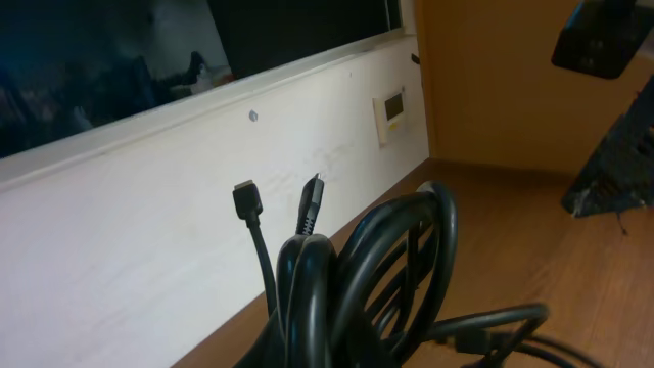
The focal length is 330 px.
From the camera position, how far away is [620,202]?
0.693 feet

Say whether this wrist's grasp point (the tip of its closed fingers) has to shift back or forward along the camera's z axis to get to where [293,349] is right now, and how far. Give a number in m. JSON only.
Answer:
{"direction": "back", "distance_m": 0.036}

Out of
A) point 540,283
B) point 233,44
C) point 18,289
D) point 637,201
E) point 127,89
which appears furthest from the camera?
point 233,44

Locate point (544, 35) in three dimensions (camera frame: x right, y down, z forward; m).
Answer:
(0.477, -0.329, 0.723)

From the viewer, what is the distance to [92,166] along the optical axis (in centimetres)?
43.7

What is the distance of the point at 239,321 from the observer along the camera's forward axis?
615 mm

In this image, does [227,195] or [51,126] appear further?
[227,195]

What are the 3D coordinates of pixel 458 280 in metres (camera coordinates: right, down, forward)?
(0.231, 0.170, 0.585)

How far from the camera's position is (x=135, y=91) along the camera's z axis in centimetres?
50.8

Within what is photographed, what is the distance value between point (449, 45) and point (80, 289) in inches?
36.63

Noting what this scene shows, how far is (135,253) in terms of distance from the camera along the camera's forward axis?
489mm

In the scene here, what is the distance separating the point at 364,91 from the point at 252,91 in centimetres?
30.2

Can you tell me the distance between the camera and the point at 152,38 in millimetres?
515

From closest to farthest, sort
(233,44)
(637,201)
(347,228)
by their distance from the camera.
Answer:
1. (637,201)
2. (233,44)
3. (347,228)

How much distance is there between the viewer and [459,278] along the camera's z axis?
0.589 m

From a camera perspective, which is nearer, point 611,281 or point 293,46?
point 611,281

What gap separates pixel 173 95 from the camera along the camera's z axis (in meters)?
0.545

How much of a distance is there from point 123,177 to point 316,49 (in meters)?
0.480

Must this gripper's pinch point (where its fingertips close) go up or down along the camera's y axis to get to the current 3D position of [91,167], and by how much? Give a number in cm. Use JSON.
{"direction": "up", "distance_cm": 5.7}

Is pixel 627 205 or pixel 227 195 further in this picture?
pixel 227 195

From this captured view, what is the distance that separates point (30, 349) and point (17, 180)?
0.707 ft

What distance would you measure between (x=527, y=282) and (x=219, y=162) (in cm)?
55.5

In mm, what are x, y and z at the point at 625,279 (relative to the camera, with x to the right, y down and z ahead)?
(465, 148, 512)

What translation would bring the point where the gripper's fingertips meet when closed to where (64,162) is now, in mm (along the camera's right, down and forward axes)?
(-333, -62, 321)

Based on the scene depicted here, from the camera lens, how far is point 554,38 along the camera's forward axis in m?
0.713

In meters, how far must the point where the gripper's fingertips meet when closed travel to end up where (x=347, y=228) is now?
0.718

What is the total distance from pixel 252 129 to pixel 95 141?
0.786ft
